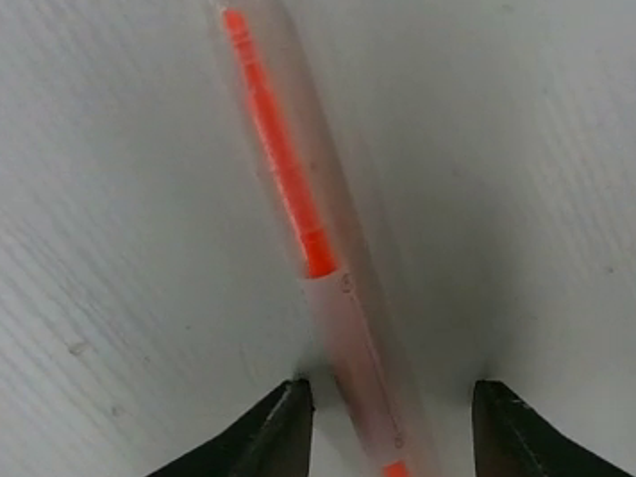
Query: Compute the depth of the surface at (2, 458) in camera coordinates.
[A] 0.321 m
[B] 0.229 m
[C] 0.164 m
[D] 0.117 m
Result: [C] 0.164 m
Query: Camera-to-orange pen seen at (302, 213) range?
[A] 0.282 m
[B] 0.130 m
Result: [B] 0.130 m
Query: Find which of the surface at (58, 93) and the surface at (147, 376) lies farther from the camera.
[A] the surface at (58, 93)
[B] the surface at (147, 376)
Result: [B] the surface at (147, 376)
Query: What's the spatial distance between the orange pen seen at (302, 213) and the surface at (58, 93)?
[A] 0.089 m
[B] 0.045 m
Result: [B] 0.045 m
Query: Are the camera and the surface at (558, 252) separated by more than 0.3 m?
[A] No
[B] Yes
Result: [A] No
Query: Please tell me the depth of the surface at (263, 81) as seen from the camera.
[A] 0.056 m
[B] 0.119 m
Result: [B] 0.119 m
